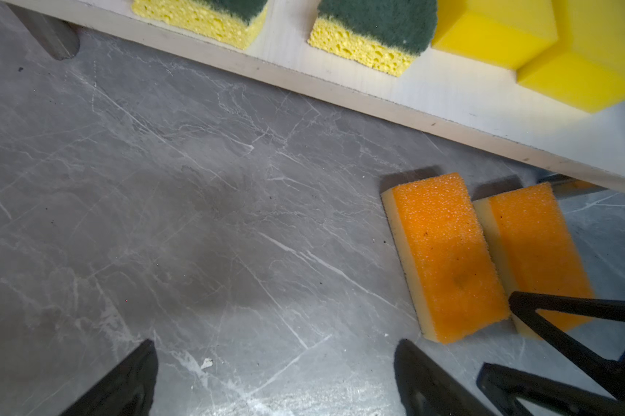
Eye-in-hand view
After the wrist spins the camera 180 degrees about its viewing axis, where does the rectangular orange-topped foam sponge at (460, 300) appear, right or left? left
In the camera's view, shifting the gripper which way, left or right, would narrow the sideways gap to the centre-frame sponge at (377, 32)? right
